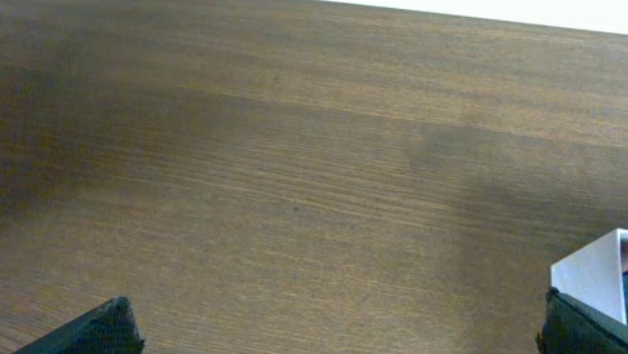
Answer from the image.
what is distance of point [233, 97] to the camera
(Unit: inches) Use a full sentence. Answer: Point [233, 97] lies at roughly 16.9 in from the camera.
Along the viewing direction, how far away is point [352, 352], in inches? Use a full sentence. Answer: Along the camera's viewing axis, point [352, 352] is 12.3 in out.
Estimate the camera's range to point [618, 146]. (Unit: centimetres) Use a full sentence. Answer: Along the camera's viewing axis, point [618, 146] is 36.8 cm out.
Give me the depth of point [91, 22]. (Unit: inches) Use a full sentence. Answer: From the viewpoint of this photo, point [91, 22] is 19.5 in away.
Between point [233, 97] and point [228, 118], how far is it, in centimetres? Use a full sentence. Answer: From point [228, 118] to point [233, 97] it is 2.5 cm.
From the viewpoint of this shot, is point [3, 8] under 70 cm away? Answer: Yes.
